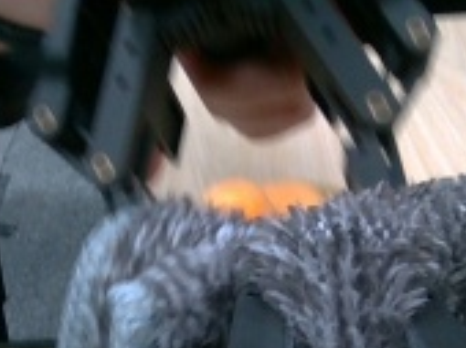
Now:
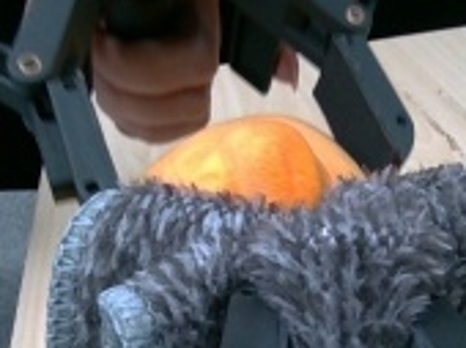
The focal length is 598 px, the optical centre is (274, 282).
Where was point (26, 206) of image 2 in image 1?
hidden
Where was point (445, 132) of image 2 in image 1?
out of view
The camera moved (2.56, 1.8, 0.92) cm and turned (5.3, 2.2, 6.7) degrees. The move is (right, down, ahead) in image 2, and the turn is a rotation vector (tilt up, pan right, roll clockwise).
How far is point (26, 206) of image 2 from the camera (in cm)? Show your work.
Same point in image 1: hidden, so can't triangulate
Depth by eye ≈ 162.6 cm
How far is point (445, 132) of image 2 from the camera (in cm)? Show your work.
Same point in image 1: out of view, so can't triangulate
Depth by eye ≈ 39.2 cm
